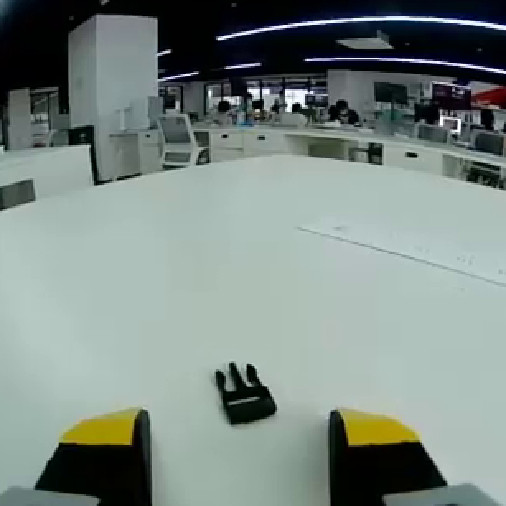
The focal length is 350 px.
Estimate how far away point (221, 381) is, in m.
0.143
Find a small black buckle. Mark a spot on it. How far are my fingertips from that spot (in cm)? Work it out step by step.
Where the fingertips would meet: pixel (272, 408), depth ≈ 12.8 cm
Small black buckle: pixel (249, 402), depth ≈ 12.8 cm
Forward = object depth - fingertip depth = 12.8 - 12.8 = 0.0 cm
Right of the fingertips ≈ -0.9 cm
Down from the fingertips ≈ -0.2 cm
Straight-line distance = sqrt(forward^2 + right^2 + down^2) = sqrt(0.0^2 + (-0.9)^2 + (-0.2)^2) = 0.9 cm
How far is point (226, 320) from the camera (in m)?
0.195
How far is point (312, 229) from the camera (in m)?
0.337
